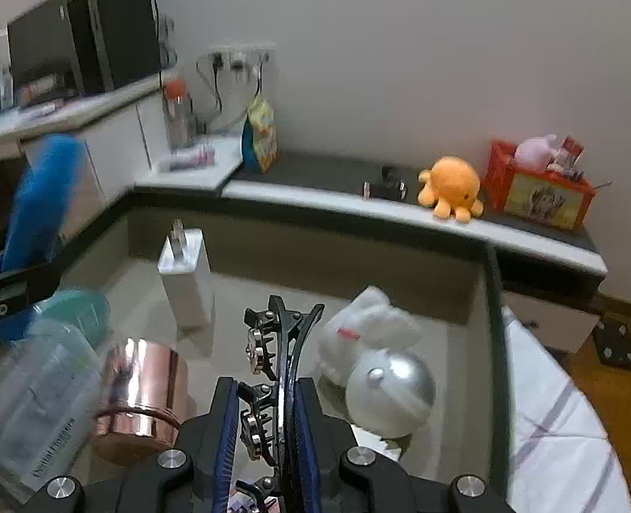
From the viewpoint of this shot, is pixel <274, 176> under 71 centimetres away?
nope

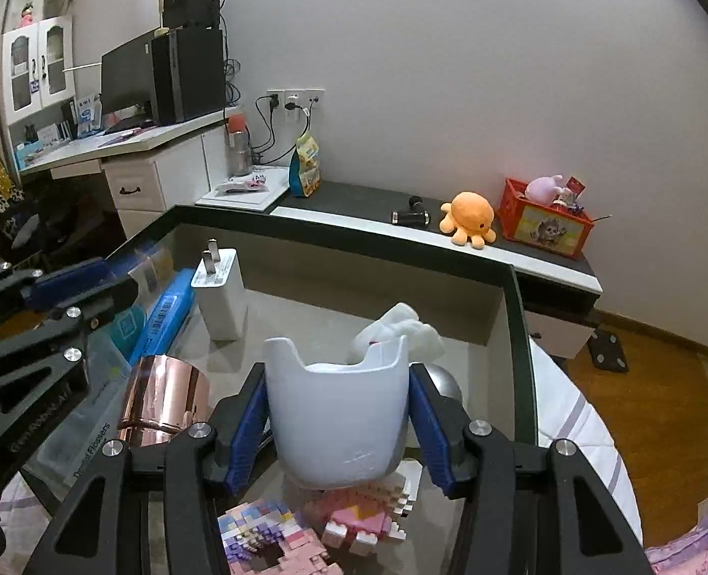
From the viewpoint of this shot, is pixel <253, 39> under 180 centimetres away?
yep

